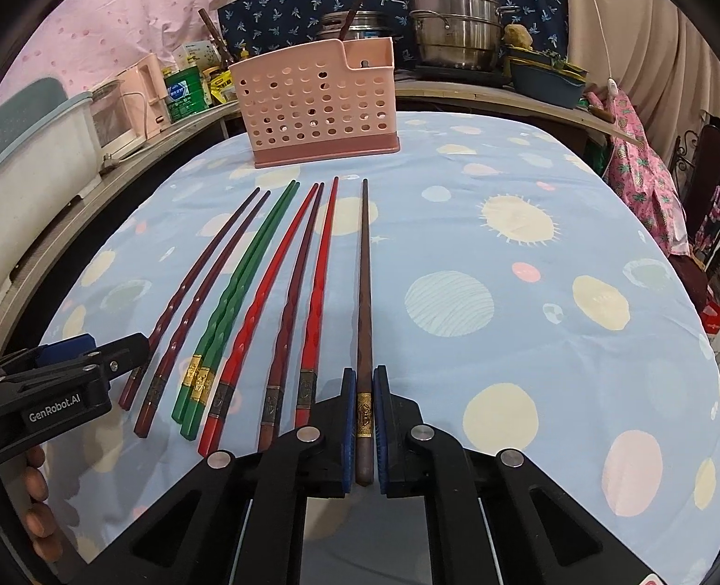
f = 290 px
Which has the larger depth value, pixel <399, 248> or pixel <564, 160>? Answer: pixel <564, 160>
Which has the larger depth value, pixel <264, 93> or pixel <504, 307>? Answer: pixel <264, 93>
Which has the larger depth value, pixel <245, 115> or pixel <378, 70>? Answer: pixel <245, 115>
Is it more than 11 inches from the camera to pixel <487, 211>? Reply YES or NO. Answer: NO
